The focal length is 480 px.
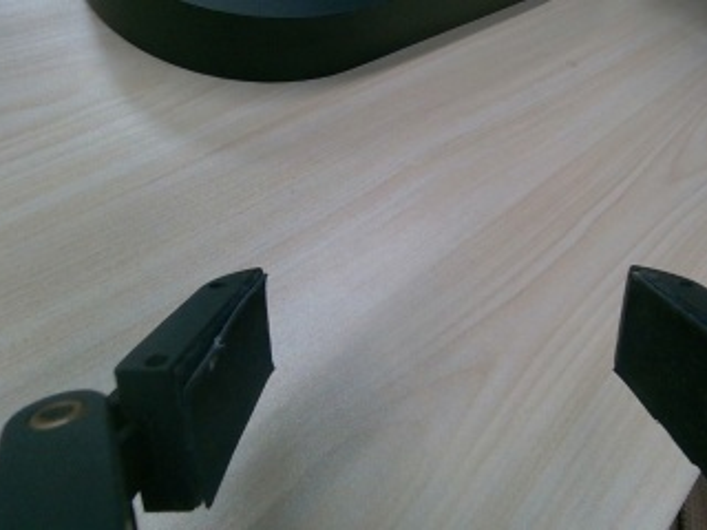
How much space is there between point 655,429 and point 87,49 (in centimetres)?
25.1

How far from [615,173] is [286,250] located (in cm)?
15.2

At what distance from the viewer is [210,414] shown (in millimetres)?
74

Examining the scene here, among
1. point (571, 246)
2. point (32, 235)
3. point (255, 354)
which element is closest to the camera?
point (255, 354)

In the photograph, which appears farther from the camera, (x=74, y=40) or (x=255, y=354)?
(x=74, y=40)

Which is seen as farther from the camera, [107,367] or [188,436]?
[107,367]

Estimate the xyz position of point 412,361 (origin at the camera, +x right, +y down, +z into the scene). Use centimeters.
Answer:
(1.9, 3.1, 15.2)

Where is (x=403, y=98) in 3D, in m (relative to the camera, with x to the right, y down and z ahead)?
(0.022, -0.074, 0.211)

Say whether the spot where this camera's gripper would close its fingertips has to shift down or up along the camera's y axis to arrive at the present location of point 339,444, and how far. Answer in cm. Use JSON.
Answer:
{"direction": "down", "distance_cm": 4.4}

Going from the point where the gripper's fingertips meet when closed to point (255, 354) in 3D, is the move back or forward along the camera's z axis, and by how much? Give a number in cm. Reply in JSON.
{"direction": "back", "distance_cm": 2.1}

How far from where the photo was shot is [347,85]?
8.25 inches

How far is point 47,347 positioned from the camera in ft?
0.461

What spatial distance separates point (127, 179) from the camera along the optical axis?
0.170 metres

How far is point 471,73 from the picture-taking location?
8.92 inches

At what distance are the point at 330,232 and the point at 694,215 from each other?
165mm

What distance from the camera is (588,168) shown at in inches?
8.11

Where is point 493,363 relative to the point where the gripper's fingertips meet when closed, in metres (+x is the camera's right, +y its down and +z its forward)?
(0.026, 0.025, 0.043)

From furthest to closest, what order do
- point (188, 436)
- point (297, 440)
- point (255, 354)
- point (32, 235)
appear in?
point (32, 235) > point (297, 440) > point (255, 354) > point (188, 436)

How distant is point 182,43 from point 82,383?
128 millimetres

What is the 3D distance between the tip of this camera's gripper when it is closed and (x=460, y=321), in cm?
5.3

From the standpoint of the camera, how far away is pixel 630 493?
0.457 ft

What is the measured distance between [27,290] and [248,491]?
0.087 metres

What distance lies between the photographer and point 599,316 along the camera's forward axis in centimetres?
16.9

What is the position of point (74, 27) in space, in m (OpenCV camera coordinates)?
(-0.111, -0.095, 0.201)

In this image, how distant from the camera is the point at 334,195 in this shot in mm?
179

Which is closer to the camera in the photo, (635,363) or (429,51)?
(635,363)

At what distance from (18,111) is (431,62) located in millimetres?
167
